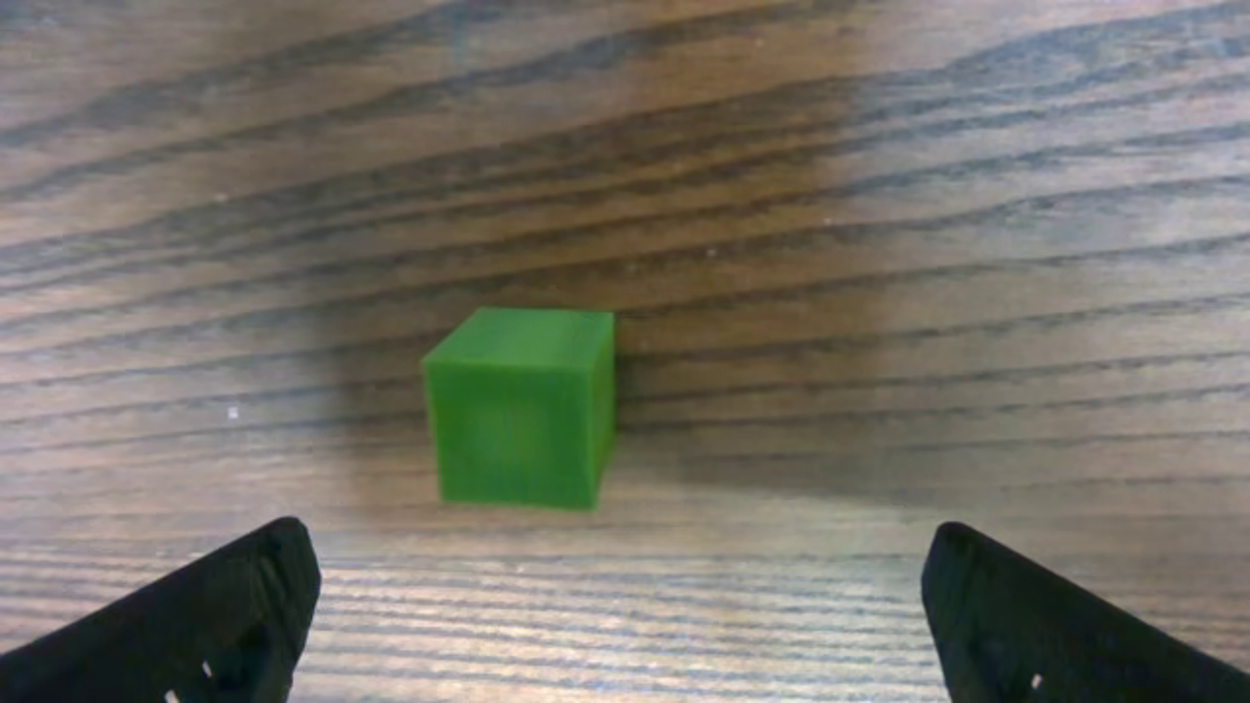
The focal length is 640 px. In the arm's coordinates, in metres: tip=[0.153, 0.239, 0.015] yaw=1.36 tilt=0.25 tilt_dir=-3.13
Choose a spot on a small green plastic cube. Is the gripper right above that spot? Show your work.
Small green plastic cube: at (516, 409)
Going straight down, the gripper lands at: (648, 450)
Offset right in the image ≈ -0.017 m
Offset up in the image ≈ 0.021 m
Image right, in the arm's axes = (cos(yaw), sin(yaw)) = (cos(1.36), sin(1.36)) = (0.209, 0.978)
Image up, in the arm's axes = (-sin(yaw), cos(yaw)) = (-0.978, 0.209)
Move = offset right × image right + offset up × image up = -0.017 × (0.209, 0.978) + 0.021 × (-0.978, 0.209) = (-0.024, -0.012) m
Goal = tip + move = (0.153, 0.239) + (-0.024, -0.012) = (0.129, 0.227) m
Distance to move = √((-0.024)² + (-0.012)²) = 0.027 m
Lined up (within 0.02 m)? 0.027 ≥ 0.02, so no
